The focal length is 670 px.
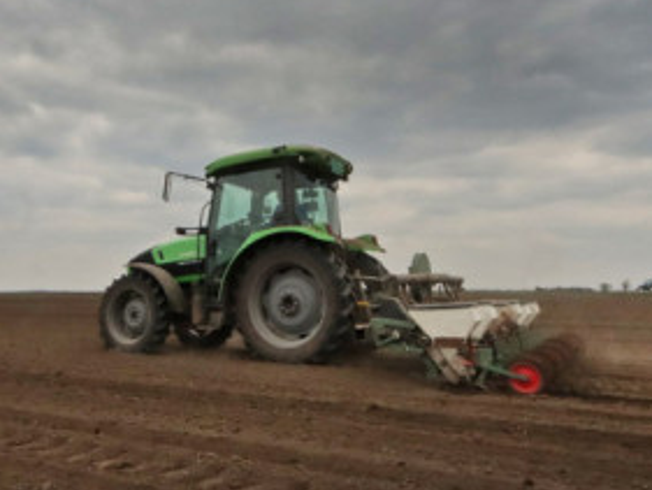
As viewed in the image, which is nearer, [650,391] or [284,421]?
[284,421]

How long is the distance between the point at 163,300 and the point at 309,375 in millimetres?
2756

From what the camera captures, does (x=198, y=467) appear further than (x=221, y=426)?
No

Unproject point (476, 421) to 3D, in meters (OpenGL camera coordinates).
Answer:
(1.00, -1.21, -4.62)

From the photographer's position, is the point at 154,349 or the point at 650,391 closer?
the point at 650,391

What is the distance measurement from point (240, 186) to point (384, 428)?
4.55 metres

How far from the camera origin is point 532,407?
16.8ft

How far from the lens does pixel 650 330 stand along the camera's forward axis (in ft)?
45.6

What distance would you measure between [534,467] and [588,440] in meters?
0.76

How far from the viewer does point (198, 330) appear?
9169 millimetres

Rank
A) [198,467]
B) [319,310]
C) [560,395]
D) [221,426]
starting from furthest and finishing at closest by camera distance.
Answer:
1. [319,310]
2. [560,395]
3. [221,426]
4. [198,467]

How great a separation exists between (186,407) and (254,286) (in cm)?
259

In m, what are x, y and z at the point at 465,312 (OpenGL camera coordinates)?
(1.21, -0.63, -6.13)

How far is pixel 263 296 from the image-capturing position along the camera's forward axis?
7642mm

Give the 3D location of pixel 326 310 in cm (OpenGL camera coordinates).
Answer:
(-3, -72, -712)

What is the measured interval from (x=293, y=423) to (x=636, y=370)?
4.59m

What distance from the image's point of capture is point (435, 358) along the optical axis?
608 centimetres

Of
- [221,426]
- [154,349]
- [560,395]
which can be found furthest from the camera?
[154,349]

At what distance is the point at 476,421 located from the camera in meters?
4.62

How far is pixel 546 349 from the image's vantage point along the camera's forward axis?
631 centimetres

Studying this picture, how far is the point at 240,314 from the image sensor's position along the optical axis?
24.8ft

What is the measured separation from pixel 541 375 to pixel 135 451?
3520mm

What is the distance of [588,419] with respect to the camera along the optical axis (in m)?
4.73
